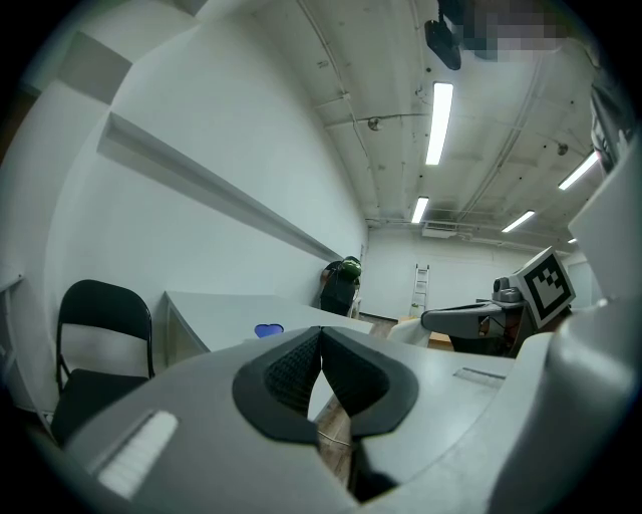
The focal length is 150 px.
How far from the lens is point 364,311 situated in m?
4.485

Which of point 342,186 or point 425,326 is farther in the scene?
point 342,186

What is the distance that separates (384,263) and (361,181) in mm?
2830

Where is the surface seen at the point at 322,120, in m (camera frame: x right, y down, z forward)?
(0.033, -1.783, 1.673)

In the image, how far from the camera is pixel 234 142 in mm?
750

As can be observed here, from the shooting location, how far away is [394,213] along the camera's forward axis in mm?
4126

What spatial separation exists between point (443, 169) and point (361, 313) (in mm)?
4359

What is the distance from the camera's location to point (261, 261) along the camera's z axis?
128.7cm

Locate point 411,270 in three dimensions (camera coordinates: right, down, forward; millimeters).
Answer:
(2829, 568, 4234)

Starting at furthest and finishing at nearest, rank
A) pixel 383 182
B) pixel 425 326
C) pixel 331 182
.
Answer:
1. pixel 383 182
2. pixel 331 182
3. pixel 425 326

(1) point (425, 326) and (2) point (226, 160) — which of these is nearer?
(1) point (425, 326)

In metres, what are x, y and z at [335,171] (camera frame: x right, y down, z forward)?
(0.239, -1.256, 2.171)

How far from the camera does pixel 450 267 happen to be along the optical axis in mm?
3702

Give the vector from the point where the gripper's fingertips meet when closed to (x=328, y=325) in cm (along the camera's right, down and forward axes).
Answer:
(4.1, 37.4, 71.4)

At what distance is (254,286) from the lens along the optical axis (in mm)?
1233

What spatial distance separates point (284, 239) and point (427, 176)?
311.1 cm

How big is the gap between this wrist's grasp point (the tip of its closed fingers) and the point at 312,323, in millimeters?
784

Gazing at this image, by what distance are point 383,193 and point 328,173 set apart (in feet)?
6.697

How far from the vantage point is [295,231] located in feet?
5.356

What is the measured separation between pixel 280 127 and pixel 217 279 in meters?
1.326

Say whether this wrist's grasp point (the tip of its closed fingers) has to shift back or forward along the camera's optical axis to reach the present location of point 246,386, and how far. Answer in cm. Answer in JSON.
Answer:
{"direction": "back", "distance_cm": 6.1}

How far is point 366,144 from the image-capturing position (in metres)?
2.182

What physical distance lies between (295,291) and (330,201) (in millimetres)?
1326

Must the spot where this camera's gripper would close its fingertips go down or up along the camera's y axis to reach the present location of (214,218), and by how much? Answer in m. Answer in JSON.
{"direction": "up", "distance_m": 0.275}

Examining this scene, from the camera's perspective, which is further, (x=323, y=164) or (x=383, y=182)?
(x=383, y=182)

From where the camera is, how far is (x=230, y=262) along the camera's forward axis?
3.313ft

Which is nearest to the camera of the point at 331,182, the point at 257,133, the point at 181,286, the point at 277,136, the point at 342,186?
the point at 181,286
